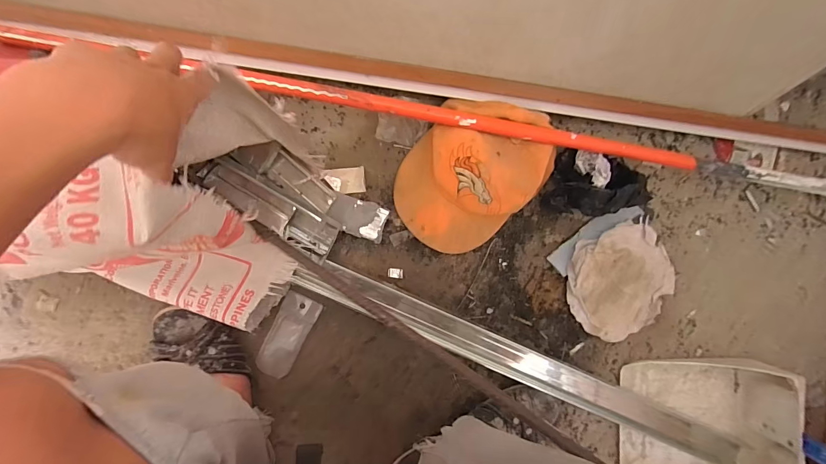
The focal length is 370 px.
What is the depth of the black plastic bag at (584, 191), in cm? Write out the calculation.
Endpoints: (551, 178), (652, 198)
Physical size ≈ 14.8 cm
Size in pixels = sqrt((652 - 551)^2 + (198 - 178)^2) = 103 px
Depth = focal length * physical size / size in pixels = 370 * 14.8 / 103 = 53.2 cm
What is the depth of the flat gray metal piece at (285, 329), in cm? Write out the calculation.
Endpoints: (307, 296), (267, 375)
Physical size ≈ 12.8 cm
Size in pixels = sqrt((307 - 267)^2 + (375 - 296)^2) = 89 px
Depth = focal length * physical size / size in pixels = 370 * 12.8 / 89 = 53.2 cm
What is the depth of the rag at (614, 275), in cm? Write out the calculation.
Endpoints: (619, 224), (618, 342)
Physical size ≈ 18.2 cm
Size in pixels = sqrt((619 - 618)^2 + (342 - 224)^2) = 118 px
Depth = focal length * physical size / size in pixels = 370 * 18.2 / 118 = 57.1 cm
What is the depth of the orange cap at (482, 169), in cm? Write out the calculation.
Endpoints: (533, 110), (432, 249)
Physical size ≈ 24.4 cm
Size in pixels = sqrt((533 - 432)^2 + (249 - 110)^2) = 172 px
Depth = focal length * physical size / size in pixels = 370 * 24.4 / 172 = 52.5 cm
